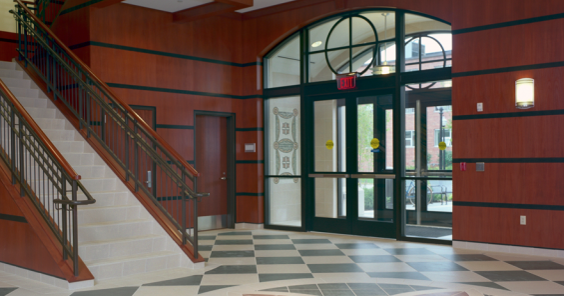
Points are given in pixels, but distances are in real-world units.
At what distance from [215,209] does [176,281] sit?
13.1 ft

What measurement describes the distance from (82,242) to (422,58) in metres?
5.21

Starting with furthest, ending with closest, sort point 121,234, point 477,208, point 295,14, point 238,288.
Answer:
point 295,14, point 477,208, point 121,234, point 238,288

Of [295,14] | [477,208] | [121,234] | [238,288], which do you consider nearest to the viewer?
[238,288]

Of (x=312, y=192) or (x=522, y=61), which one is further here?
(x=312, y=192)

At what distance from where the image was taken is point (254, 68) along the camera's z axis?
9.58 m

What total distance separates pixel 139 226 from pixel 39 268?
1.25 metres

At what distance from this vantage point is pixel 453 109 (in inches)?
291

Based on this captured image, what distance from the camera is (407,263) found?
6.28 m

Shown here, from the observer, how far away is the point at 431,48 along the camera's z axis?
7.74 metres

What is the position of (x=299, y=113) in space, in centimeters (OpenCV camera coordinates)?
(30, -59, 920)

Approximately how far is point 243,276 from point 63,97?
12.9 ft

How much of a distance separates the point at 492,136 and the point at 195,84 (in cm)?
470

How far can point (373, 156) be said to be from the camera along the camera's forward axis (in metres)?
8.31

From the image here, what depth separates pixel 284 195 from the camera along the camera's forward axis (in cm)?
935

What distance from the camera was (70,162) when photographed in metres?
6.72

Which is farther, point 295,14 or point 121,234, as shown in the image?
point 295,14

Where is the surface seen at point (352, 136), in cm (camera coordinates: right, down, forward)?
(113, -18, 860)

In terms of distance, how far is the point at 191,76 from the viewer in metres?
8.94

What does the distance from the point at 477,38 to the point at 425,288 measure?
145 inches

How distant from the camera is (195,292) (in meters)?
4.96

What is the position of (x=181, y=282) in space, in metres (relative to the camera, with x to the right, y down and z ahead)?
(-1.01, 1.34, 5.34)

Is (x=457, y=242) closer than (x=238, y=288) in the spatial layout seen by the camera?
No
